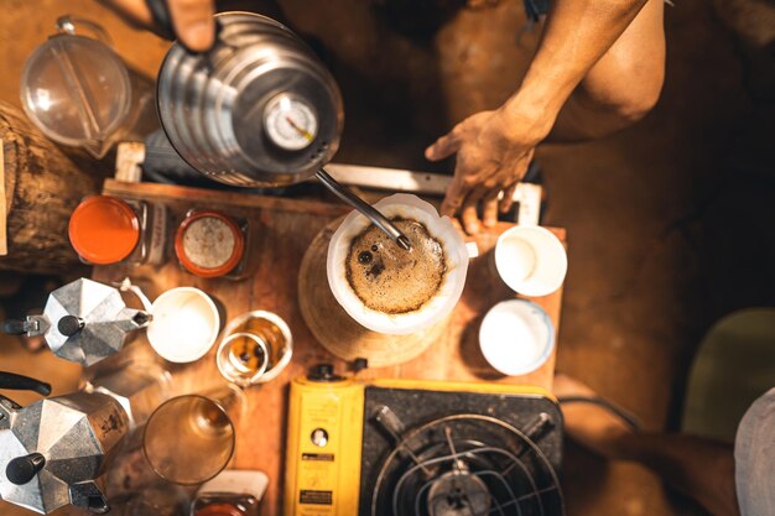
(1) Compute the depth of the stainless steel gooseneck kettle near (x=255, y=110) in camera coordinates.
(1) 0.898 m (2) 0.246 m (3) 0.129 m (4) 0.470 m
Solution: 4
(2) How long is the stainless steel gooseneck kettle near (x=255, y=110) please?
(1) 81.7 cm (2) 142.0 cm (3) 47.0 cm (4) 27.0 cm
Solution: 4
